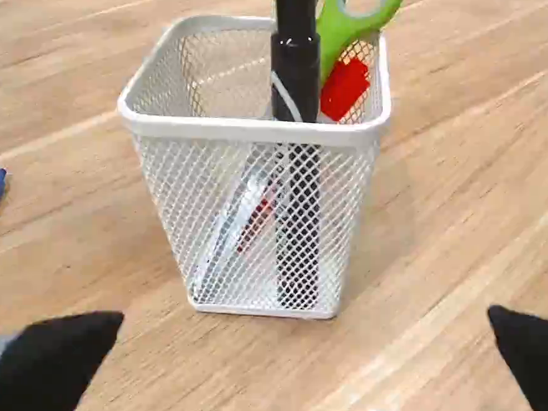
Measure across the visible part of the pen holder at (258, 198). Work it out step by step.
Physical size ≈ 13.5 cm
Opposite edges: (240, 313), (260, 18)
Size in pixels = √((260 − 240)² + (313 − 18)²) = 296 px
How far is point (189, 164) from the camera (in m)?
0.213
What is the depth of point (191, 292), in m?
0.265
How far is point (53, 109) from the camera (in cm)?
42.9
